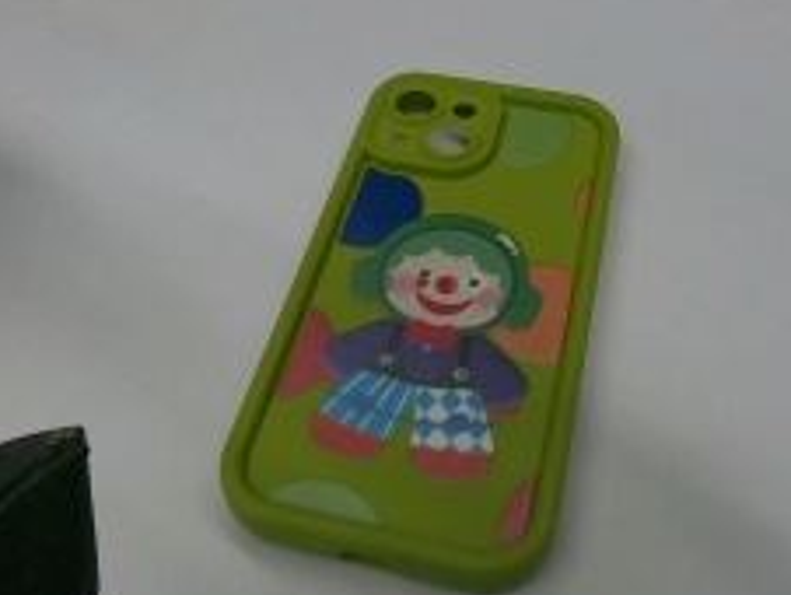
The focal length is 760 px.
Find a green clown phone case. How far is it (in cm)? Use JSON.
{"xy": [397, 456], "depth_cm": 17.1}
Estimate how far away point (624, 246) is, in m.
0.21
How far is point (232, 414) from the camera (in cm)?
19.0
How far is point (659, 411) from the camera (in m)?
0.18
